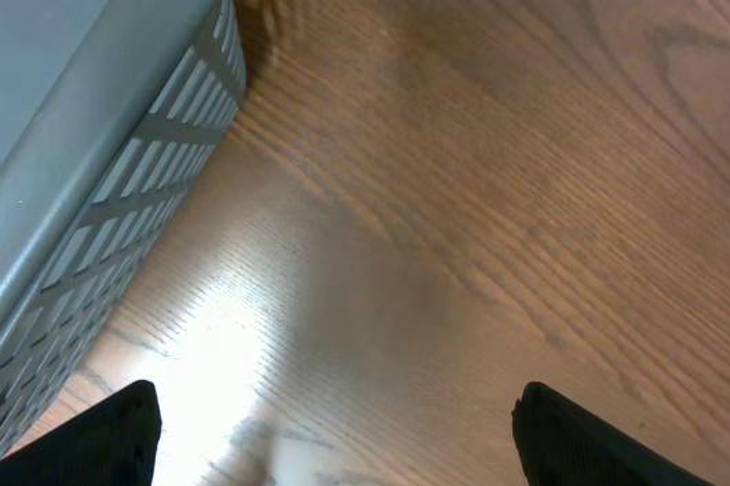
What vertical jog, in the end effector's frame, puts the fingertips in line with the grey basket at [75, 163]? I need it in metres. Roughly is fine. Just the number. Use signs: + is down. -0.04
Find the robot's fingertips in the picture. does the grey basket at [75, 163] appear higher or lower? higher
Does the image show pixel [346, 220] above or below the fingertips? above
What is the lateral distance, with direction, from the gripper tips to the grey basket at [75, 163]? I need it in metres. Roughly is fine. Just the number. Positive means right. -0.06
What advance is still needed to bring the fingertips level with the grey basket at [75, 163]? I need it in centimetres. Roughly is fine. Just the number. 4
